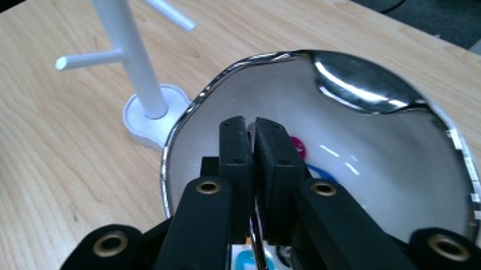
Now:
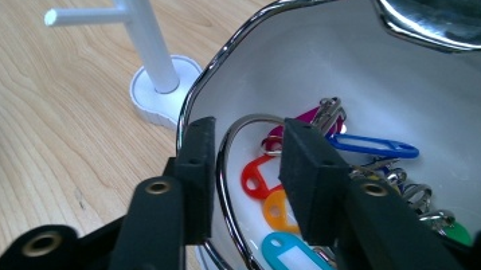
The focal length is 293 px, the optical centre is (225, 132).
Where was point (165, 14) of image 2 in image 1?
[158, 43]
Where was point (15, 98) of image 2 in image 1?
[16, 117]
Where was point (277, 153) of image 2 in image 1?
hidden
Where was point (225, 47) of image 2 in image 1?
[202, 93]
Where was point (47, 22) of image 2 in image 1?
[58, 66]
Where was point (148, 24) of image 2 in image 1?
[141, 63]
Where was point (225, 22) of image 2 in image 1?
[211, 53]
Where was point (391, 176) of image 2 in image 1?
hidden
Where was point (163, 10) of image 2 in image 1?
[156, 40]
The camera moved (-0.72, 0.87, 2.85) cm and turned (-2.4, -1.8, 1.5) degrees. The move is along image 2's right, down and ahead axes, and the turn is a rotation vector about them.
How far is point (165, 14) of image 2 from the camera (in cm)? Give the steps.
Match in image 1: (158, 43)
Lens distortion: small
Without the rotation = (158, 43) rotated by (2.4, 1.8, -1.5) degrees = (164, 32)
Parallax in y = 32 − 14 = 18 px
Pixels from centre = 32 − 132 = -100 px
Depth = (focal length × move down − pixels from centre × move ahead) / parallax = (293 × 0.87 − (-100) × 2.85) / 18 = (254.91 − (-285)) / 18 = 539.91 / 18 = 30.0 cm
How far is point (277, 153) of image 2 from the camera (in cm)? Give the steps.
Match in image 1: hidden, so can't triangulate
Depth ≈ 16.2 cm
